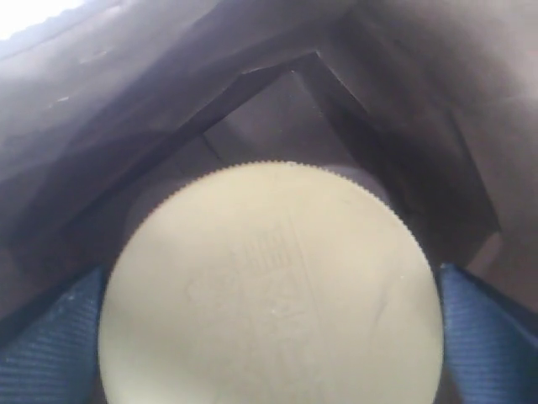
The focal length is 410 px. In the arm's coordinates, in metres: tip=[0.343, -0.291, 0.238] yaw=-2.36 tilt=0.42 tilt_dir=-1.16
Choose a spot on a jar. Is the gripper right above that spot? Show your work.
Jar: at (269, 286)
Where the gripper would land: (273, 293)
Error right in the image ~ -0.006 m
Error up in the image ~ 0.008 m
Image right, in the arm's axes = (cos(yaw), sin(yaw)) = (cos(-2.36), sin(-2.36)) = (-0.710, -0.704)
Image up, in the arm's axes = (-sin(yaw), cos(yaw)) = (0.704, -0.710)
Move = error right * image right + error up * image up = -0.006 * (-0.710, -0.704) + 0.008 * (0.704, -0.710) = (0.010, -0.001) m
Goal = tip + move = (0.343, -0.291) + (0.010, -0.001) = (0.353, -0.292) m
Length of the move = sqrt(0.010**2 + (-0.001)**2) = 0.010 m
Lined up (within 0.02 m)? 0.010 < 0.02, so yes
